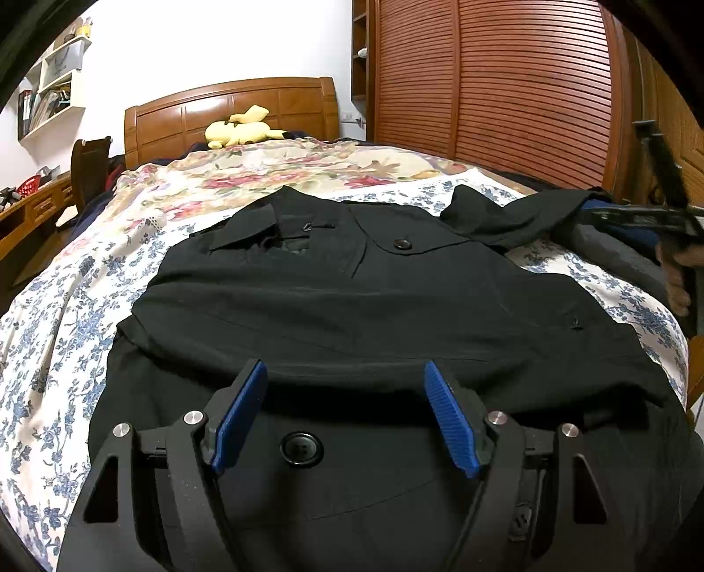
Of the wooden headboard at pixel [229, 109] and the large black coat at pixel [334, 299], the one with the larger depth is the wooden headboard.
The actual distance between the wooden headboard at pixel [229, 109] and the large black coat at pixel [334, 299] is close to 156.5 cm.
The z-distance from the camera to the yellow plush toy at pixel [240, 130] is 113.8 cm.
